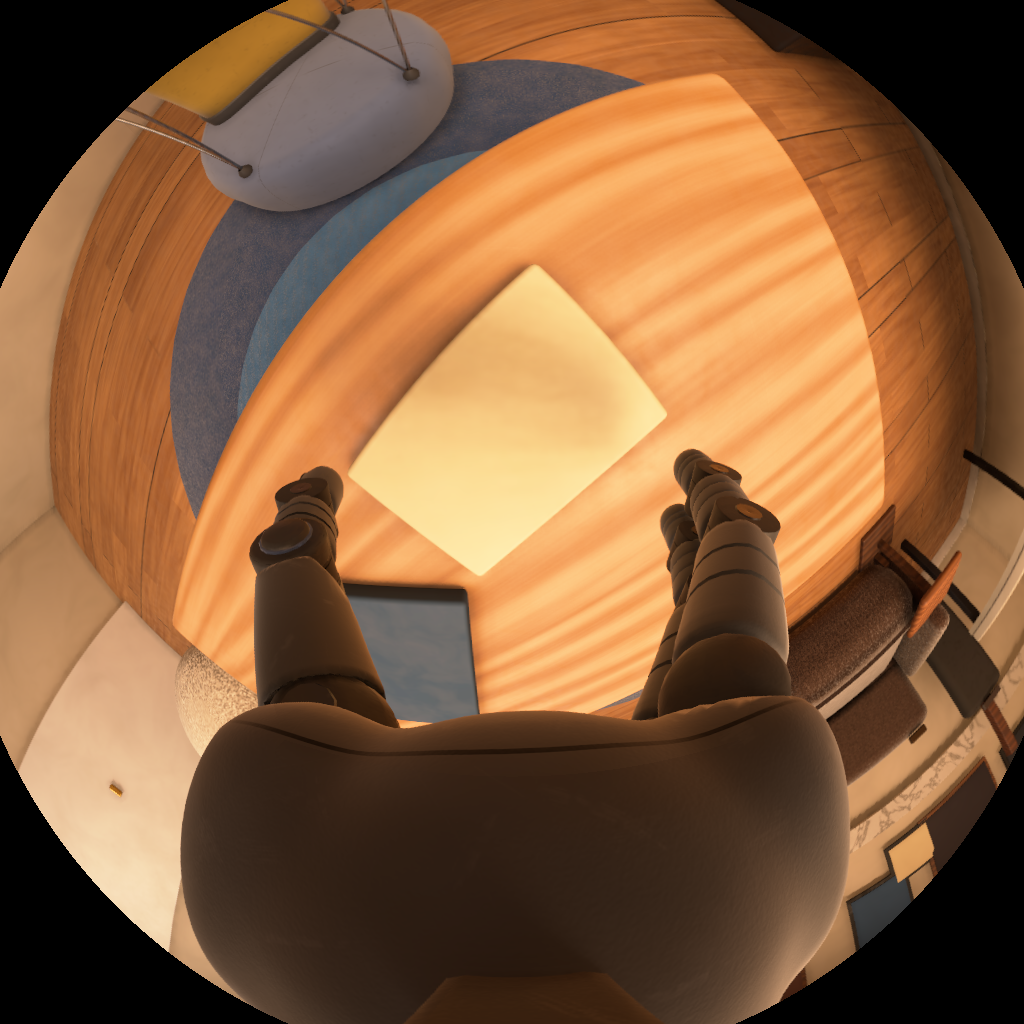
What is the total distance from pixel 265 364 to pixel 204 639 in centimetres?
59.4

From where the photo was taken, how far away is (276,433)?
0.23 meters

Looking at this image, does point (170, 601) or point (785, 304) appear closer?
point (785, 304)

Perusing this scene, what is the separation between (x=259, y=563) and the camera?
76 mm

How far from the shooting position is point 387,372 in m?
0.22

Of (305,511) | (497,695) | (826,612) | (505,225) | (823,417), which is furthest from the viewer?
(826,612)

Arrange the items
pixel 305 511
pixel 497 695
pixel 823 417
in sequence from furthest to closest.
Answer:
pixel 497 695, pixel 823 417, pixel 305 511

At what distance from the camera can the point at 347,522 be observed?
275 millimetres

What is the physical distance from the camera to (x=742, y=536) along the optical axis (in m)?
0.07

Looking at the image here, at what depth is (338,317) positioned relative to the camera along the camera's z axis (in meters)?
0.19

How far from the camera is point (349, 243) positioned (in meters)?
0.47

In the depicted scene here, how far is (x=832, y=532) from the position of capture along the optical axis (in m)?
0.30

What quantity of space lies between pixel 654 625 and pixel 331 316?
43.3 cm

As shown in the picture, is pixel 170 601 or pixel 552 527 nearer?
pixel 552 527

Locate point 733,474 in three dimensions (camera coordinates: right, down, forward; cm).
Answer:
(9.0, -1.5, 11.6)

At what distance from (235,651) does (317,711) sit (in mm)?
591

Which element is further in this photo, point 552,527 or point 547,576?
point 547,576

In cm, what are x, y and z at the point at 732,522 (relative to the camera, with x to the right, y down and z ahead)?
(6.1, 0.3, 8.0)

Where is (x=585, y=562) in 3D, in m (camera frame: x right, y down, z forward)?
(0.067, 0.046, 0.301)

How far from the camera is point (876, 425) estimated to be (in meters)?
0.23

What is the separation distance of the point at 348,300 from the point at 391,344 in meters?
0.05

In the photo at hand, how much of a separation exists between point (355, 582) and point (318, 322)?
0.791ft

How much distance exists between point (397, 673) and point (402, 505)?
0.740 feet
